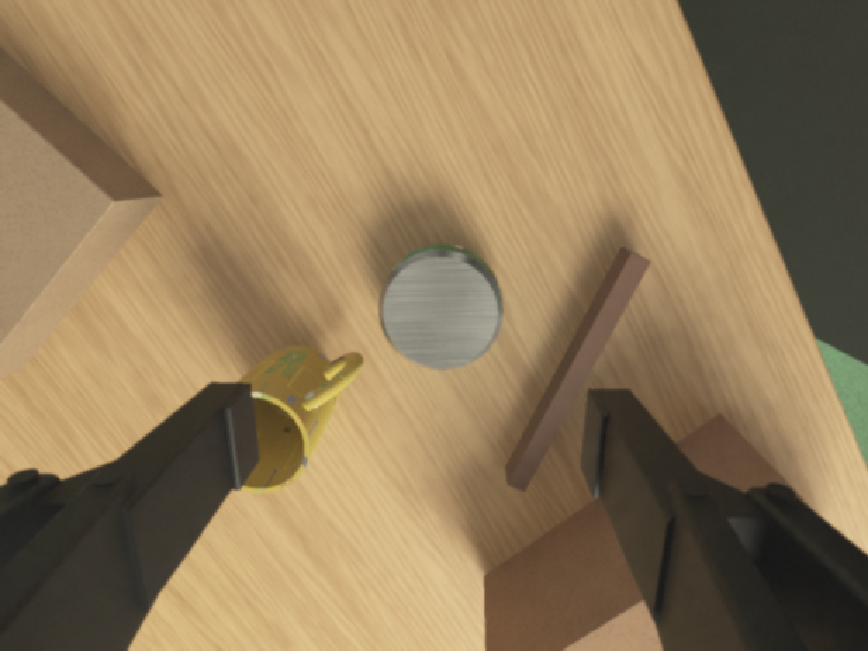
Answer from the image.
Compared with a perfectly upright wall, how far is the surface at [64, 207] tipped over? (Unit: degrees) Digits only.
90
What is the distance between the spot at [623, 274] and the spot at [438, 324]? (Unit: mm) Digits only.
128
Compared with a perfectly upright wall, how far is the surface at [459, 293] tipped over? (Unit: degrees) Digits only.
90
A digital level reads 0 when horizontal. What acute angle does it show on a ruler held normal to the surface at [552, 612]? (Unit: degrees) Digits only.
0
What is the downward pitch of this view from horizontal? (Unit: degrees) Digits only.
72
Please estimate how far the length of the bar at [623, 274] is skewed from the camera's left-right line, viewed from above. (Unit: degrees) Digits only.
67
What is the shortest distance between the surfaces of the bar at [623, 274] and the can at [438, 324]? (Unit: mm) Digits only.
57
